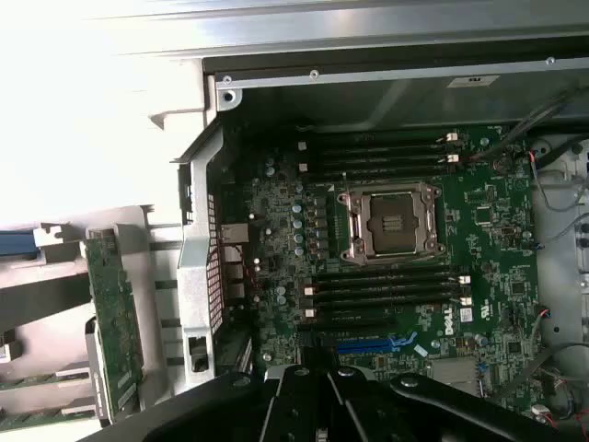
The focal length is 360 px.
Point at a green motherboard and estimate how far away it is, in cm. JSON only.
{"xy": [440, 306], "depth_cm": 35.5}
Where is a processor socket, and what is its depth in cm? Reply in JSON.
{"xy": [391, 218], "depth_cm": 35.3}
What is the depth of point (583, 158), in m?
0.37
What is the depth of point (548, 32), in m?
0.20
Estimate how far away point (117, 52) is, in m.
0.20
